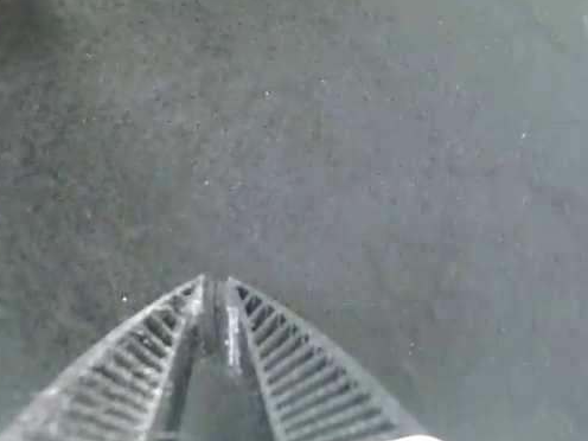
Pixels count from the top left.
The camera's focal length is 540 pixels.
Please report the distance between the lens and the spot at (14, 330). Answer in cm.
approx. 14.0 cm
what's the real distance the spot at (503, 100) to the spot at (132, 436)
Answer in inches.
approx. 8.5 in
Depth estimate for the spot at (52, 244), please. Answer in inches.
approx. 5.9 in
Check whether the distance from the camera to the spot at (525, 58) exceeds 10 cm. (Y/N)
Y
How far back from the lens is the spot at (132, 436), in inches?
approx. 3.3 in
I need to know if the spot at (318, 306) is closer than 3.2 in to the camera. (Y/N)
N
